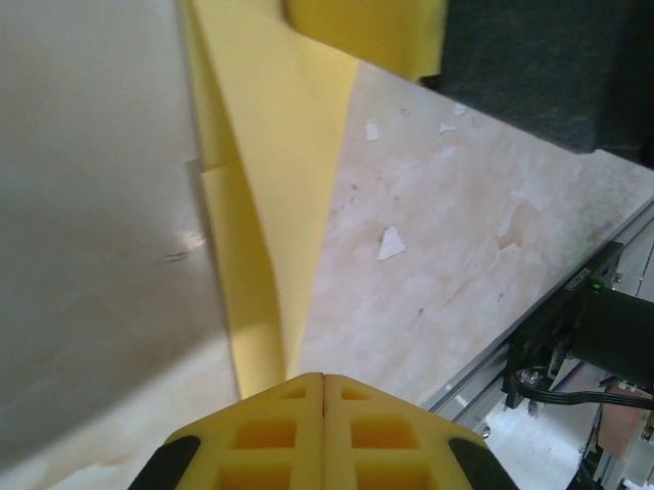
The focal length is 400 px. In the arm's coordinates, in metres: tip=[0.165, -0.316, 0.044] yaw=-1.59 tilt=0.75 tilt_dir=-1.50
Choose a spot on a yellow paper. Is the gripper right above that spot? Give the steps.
Yellow paper: at (271, 87)
Where the gripper would land: (250, 338)
Gap right in the image: about 0.011 m
Gap up in the image: about 0.067 m
Image right, in the arm's axes = (cos(yaw), sin(yaw)) = (cos(-1.59), sin(-1.59)) = (-0.019, -1.000)
Image up, in the arm's axes = (-sin(yaw), cos(yaw)) = (1.000, -0.019)
Move = gap right * image right + gap up * image up = 0.011 * (-0.019, -1.000) + 0.067 * (1.000, -0.019) = (0.067, -0.012) m
Target = tip + move = (0.165, -0.316) + (0.067, -0.012) = (0.232, -0.328) m
Distance to move = sqrt(0.067^2 + (-0.012)^2) = 0.068 m
Lined up (within 0.02 m)? 0.068 >= 0.02, so no
